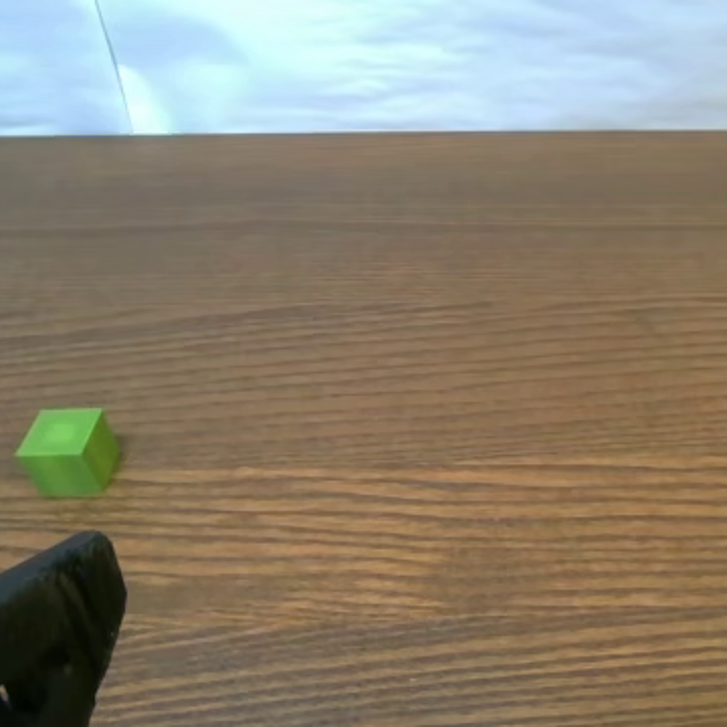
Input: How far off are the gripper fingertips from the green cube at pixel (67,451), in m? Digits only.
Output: 0.227
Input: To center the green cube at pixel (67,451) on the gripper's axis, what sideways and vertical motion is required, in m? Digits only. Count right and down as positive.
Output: (-0.155, 0.082)
